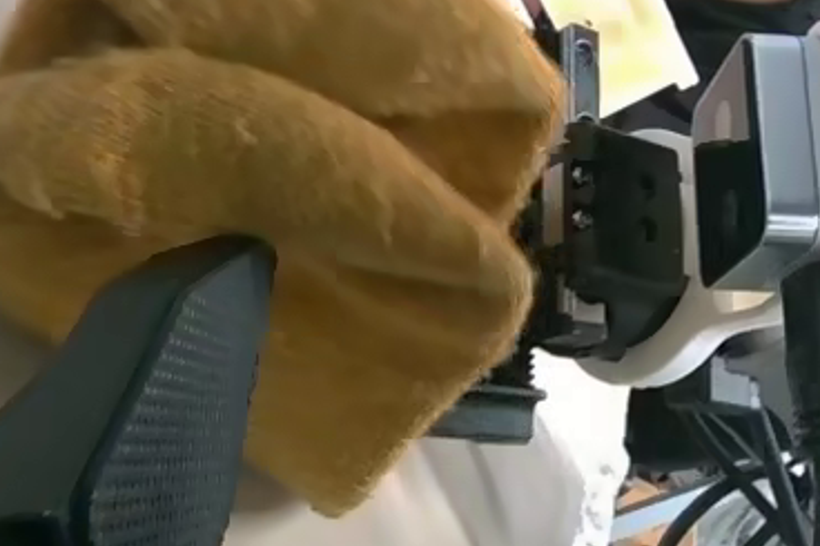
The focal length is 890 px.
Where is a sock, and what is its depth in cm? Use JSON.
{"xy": [246, 123], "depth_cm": 9.9}
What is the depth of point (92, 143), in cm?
9.8
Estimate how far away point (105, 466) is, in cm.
6.0
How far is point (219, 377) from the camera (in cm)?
8.3
